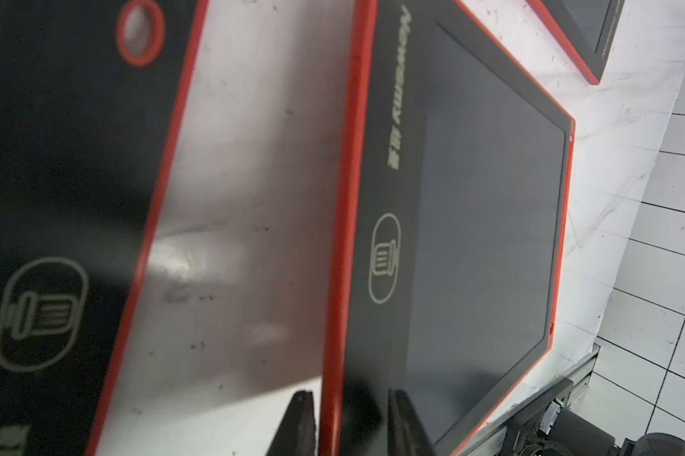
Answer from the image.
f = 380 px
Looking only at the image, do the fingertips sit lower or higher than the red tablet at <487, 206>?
lower
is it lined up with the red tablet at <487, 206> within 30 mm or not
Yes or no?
no
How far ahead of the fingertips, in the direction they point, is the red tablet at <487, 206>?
about 7.5 cm
